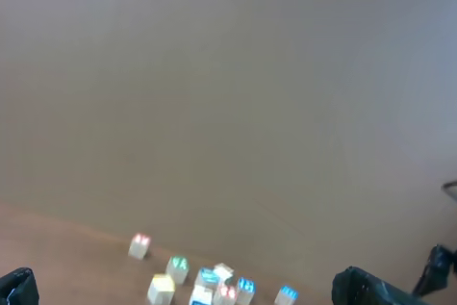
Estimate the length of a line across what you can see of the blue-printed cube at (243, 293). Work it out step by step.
Actual size ≈ 4.8 cm
Opposite edges: (240, 304), (248, 279)
Size in the image = √((248 - 240)² + (304 - 279)²) = 26 px
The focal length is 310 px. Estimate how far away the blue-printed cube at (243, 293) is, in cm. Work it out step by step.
Distance from the camera = focal length × actual size / size in the image = 310 × 4.8 / 26 = 57.2 cm
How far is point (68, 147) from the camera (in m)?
0.60
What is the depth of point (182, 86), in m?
0.59
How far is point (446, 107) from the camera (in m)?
0.65
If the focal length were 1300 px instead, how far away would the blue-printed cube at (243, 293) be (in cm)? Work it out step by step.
Distance from the camera = focal length × actual size / size in the image = 1300 × 4.8 / 26 = 240.0 cm
